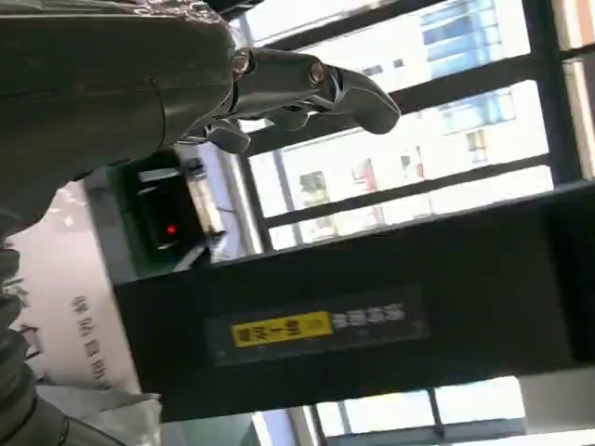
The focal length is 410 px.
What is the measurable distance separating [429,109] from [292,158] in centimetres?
100.6

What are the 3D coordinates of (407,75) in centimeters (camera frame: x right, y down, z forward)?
(73.6, -98.5, 270.4)

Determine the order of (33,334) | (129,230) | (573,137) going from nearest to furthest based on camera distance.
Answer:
(33,334) → (129,230) → (573,137)

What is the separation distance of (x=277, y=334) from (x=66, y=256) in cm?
19.3

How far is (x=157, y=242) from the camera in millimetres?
504

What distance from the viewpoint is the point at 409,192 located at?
277.5cm

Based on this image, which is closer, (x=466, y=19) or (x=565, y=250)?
(x=565, y=250)

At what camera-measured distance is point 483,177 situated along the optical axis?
8.592 feet

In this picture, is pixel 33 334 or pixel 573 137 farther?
pixel 573 137

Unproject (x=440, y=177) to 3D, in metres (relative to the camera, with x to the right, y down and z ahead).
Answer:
(0.952, -0.301, 2.705)

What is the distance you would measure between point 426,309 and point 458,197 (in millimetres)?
2552

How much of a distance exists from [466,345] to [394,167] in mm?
2571

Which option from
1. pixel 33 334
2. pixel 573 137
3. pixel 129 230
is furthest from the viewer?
pixel 573 137

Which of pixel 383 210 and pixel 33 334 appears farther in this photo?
pixel 383 210

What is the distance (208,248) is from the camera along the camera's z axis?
21.37 inches

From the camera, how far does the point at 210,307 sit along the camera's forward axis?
0.36 m

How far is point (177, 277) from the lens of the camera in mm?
371

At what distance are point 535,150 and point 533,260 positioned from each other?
8.526 feet

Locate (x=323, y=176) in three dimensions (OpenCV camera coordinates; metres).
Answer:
(0.193, -0.342, 2.955)

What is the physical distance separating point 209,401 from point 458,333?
23.2cm

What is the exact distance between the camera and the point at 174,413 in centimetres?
38.5

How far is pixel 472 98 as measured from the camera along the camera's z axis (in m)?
2.60

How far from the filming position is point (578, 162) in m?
2.43
